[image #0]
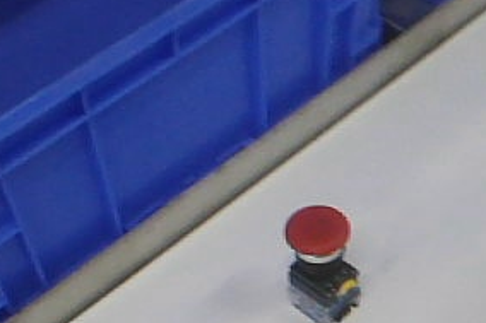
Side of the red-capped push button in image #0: right.
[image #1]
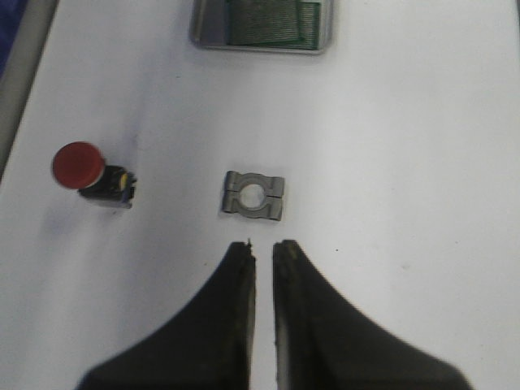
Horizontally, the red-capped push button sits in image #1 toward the left.
